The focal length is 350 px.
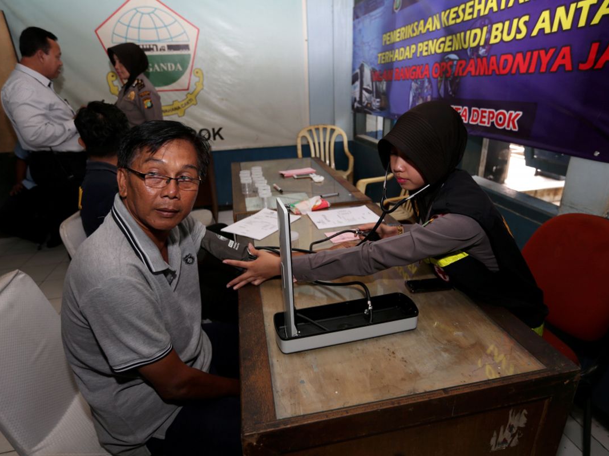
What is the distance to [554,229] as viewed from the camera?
4.21 ft

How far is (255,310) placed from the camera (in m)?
1.01

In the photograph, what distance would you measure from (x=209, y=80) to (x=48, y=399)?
356 cm

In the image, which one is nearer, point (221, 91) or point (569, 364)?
point (569, 364)

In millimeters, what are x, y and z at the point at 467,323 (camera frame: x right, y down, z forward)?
(430, 252, 930)

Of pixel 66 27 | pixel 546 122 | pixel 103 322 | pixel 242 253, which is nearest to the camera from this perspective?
pixel 103 322

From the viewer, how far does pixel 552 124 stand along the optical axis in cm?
154

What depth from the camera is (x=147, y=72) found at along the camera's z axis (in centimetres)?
367

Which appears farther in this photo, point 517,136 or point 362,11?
point 362,11

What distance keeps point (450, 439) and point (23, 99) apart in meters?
3.18

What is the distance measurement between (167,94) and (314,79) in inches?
63.7

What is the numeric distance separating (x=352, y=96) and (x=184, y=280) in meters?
3.63

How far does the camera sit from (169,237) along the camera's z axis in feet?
3.44

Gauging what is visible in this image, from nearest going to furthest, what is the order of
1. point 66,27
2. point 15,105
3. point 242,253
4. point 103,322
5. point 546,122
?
1. point 103,322
2. point 242,253
3. point 546,122
4. point 15,105
5. point 66,27

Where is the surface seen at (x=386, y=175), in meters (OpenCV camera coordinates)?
(0.31, -0.20, 1.33)

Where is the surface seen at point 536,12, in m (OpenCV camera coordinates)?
(1.03, -0.95, 1.56)

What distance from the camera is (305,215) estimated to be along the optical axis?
1760 millimetres

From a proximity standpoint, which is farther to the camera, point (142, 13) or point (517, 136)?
point (142, 13)

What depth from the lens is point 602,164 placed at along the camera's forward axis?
1.40 m

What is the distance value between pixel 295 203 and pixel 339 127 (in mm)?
2537

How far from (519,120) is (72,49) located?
397cm

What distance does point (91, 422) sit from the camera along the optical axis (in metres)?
1.01

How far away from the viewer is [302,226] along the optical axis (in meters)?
1.61
